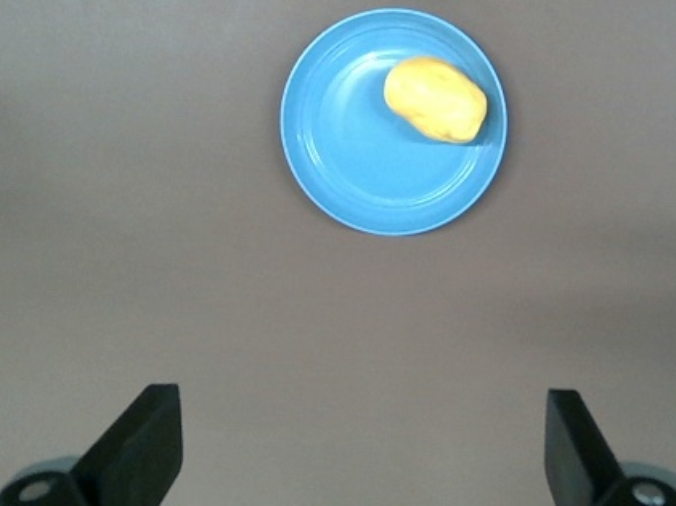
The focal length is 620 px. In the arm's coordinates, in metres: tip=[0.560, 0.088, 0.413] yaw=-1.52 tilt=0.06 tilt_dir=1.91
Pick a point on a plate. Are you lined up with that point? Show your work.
Plate: pixel (386, 180)
Where the gripper would land: (420, 179)
Error right in the image ≈ -0.031 m
Error up in the image ≈ 0.000 m
Image right, in the arm's axes = (cos(yaw), sin(yaw)) = (cos(-1.52), sin(-1.52)) = (0.051, -0.999)
Image up, in the arm's axes = (-sin(yaw), cos(yaw)) = (0.999, 0.051)
Move = error right × image right + error up × image up = -0.031 × (0.051, -0.999) + 0.000 × (0.999, 0.051) = (-0.002, 0.031) m
Goal = tip + move = (0.560, 0.088) + (-0.002, 0.031) = (0.558, 0.119) m
Length of the move = √((-0.002)² + 0.031²) = 0.031 m
Lined up (within 0.02 m)? 0.031 ≥ 0.02, so no
